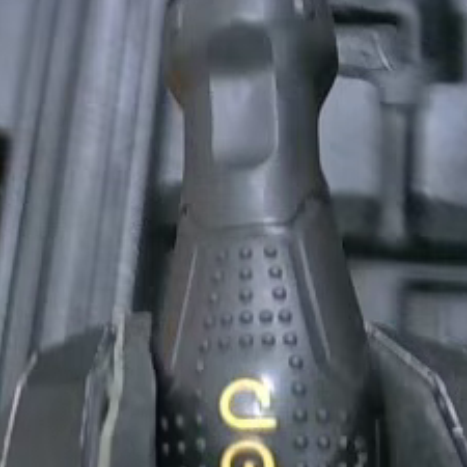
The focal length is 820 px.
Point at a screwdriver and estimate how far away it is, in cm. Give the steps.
Location: (268, 414)
Opposite edges: (158, 320), (359, 316)
Size in the image = sqrt((359 - 158)^2 + (320 - 316)^2) = 201 px
Real size: about 2.0 cm
Depth = focal length * real size / size in the image = 820 * 2.0 / 201 = 8.2 cm
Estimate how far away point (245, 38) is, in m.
0.094
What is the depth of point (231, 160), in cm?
8.9
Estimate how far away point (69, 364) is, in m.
0.077
